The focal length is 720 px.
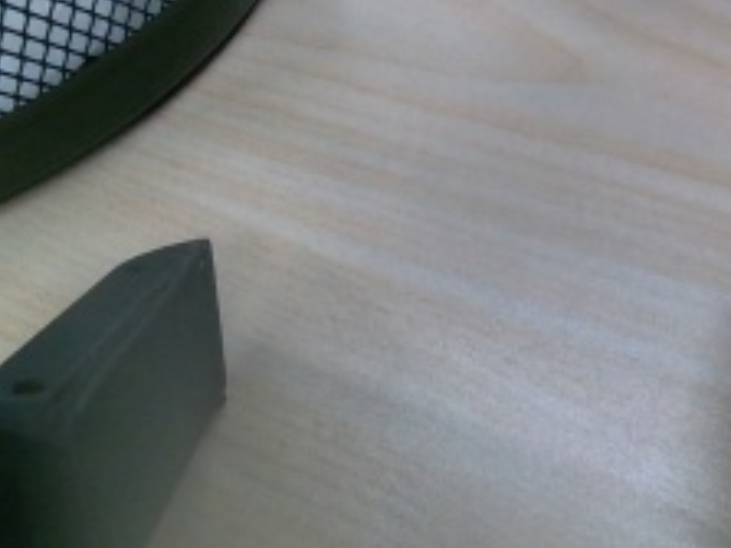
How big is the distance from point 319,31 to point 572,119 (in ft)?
0.168

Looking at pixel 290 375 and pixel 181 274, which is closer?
pixel 181 274

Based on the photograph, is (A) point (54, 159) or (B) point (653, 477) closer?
(B) point (653, 477)

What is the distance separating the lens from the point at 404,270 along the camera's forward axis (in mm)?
113

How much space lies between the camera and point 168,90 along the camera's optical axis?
0.427 ft

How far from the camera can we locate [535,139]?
0.399 ft

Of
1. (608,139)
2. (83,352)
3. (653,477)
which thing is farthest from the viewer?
(608,139)

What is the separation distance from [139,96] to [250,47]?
0.024 meters

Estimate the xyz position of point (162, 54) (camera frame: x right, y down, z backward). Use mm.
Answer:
(-34, -38, -124)

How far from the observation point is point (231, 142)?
0.127 metres

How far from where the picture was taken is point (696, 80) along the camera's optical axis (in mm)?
124

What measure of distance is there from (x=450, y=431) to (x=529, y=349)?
0.056 ft

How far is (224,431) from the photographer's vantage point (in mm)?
105

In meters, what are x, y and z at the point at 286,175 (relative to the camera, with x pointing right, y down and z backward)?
(-0.013, -0.017, -0.123)

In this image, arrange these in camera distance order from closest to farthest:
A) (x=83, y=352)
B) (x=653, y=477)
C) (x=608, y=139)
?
(x=83, y=352) < (x=653, y=477) < (x=608, y=139)

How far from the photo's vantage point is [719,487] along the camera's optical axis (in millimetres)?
95

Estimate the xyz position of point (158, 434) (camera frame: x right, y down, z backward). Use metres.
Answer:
(-0.021, 0.017, -0.077)

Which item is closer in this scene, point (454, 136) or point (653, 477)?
point (653, 477)

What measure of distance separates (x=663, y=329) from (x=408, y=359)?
39 mm

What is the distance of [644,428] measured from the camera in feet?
0.325

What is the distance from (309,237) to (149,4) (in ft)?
0.160

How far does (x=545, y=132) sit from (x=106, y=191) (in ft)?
0.249

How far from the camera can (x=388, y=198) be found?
11.9 cm
